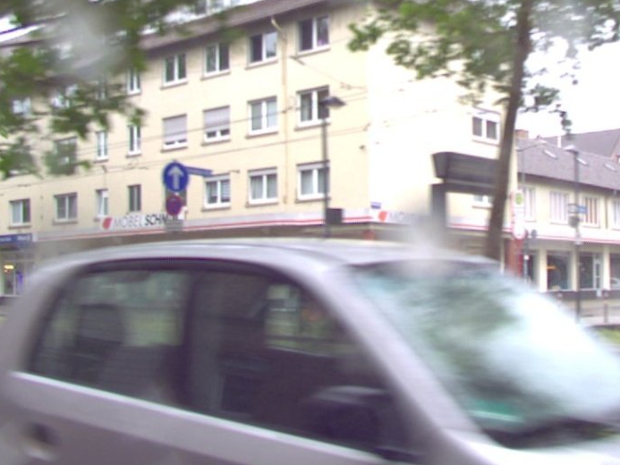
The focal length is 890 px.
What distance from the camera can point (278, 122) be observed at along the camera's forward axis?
35.5 m

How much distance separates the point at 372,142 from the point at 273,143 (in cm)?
487

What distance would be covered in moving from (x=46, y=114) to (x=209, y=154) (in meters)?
31.0

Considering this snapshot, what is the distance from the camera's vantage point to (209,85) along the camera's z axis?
38.4 metres

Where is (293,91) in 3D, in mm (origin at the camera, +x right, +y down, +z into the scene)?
(-531, -5298, 34908)

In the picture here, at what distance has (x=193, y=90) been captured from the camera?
39152 mm

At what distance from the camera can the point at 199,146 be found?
38.7m

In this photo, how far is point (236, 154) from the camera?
37.1m

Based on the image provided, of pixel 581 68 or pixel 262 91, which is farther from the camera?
pixel 262 91

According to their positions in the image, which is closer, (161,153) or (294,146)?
(294,146)

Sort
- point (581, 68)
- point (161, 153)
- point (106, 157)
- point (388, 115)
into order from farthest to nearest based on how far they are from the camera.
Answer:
point (106, 157), point (161, 153), point (388, 115), point (581, 68)

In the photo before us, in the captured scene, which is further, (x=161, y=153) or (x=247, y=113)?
(x=161, y=153)

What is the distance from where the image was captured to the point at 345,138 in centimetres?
3297

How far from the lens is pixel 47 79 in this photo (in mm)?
7185

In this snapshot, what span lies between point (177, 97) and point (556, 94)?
2805cm

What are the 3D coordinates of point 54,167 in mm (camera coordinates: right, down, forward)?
(-2160, -537, 7771)

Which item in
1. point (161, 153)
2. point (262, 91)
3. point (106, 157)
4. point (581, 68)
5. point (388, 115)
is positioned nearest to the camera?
point (581, 68)

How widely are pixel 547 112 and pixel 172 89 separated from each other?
2823 centimetres

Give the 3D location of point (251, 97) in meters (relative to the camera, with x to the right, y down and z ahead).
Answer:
(-2.26, -5.34, 36.52)

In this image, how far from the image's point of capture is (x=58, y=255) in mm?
3533

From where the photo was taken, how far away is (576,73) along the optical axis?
13.2m

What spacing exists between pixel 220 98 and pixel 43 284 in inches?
1378

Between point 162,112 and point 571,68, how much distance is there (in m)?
29.2
